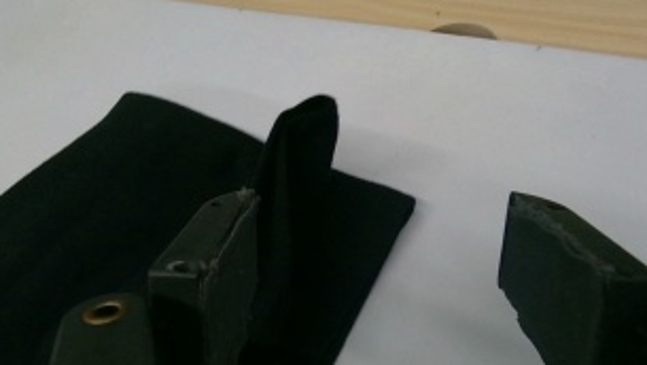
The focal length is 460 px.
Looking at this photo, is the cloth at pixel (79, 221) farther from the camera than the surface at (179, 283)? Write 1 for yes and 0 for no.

1

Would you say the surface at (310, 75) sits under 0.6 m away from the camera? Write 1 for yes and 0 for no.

1

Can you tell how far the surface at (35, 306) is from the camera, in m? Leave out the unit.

0.211

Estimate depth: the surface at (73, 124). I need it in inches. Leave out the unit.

11.7

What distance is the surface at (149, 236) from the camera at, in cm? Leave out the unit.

21.4

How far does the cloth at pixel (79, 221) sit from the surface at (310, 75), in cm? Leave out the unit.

14.3

